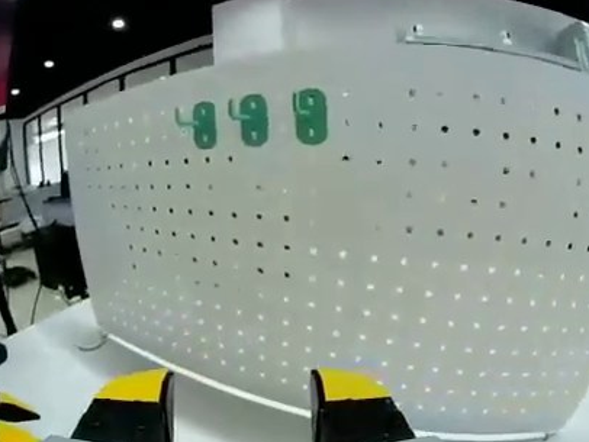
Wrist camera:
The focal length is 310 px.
Compute the norm of the vector from the point at (87, 145) to the point at (100, 383). (Unit: centimetres)

33.2 cm.

How far back from the lens is the point at (183, 357) in centimetres?

35.7 cm.

Depth reading at the point at (375, 192) in centimetres?

23.3 cm.

In three-dimensional space, how far apart are the point at (375, 192) and the point at (141, 77) in centimetres?

454.5 cm.

Tell me which of the point at (141, 77) and the point at (483, 193) sits nearer to the lens.

The point at (483, 193).

How far does the point at (100, 383) lie from the point of view of this shot in centimetres?

31.3 cm.

